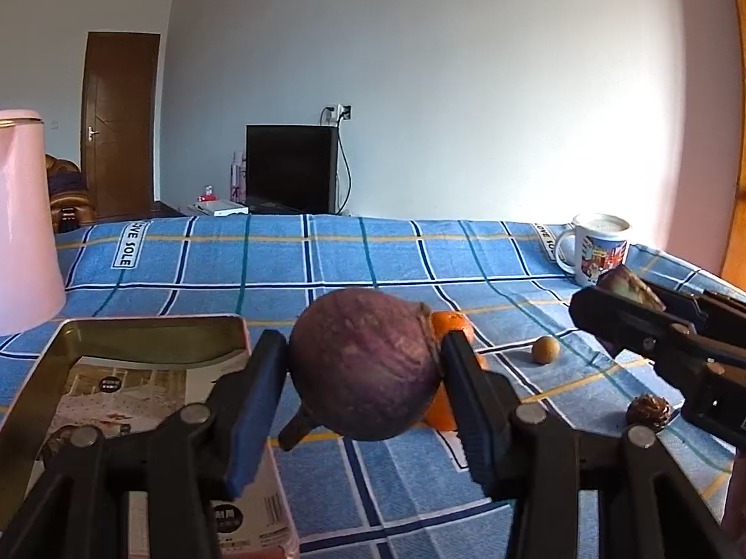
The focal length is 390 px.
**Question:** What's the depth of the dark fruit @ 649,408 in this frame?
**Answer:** 20.8 cm

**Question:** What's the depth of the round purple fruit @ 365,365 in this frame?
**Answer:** 9.7 cm

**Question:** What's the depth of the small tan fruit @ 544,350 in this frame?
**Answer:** 30.8 cm

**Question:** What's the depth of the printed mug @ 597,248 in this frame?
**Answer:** 47.6 cm

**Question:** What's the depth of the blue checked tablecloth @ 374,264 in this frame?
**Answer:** 49.1 cm

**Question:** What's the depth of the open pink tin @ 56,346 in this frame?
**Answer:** 20.4 cm

